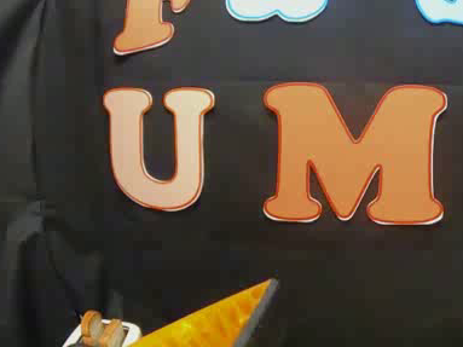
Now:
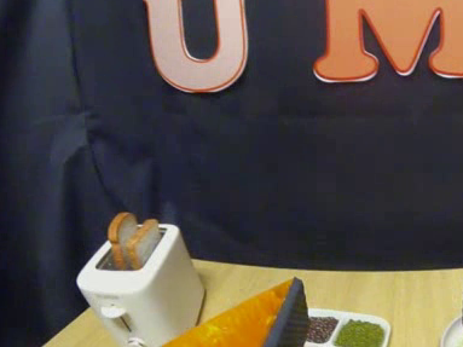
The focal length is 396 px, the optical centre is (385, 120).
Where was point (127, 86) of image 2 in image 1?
[83, 181]
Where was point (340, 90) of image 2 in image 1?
[286, 226]
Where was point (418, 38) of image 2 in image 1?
[359, 189]
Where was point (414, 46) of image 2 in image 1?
[354, 196]
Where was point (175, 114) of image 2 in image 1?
[129, 220]
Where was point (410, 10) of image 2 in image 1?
[353, 164]
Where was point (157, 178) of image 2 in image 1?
[107, 272]
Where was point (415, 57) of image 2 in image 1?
[354, 205]
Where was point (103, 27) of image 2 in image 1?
[66, 123]
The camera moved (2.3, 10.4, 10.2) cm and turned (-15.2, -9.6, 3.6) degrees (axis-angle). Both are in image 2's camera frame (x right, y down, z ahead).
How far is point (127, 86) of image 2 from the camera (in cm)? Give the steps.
Match in image 1: (83, 181)
Lens distortion: too large to triangulate
Depth: about 85.5 cm
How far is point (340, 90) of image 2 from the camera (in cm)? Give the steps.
Match in image 1: (286, 226)
Lens distortion: too large to triangulate
Depth: about 75.1 cm
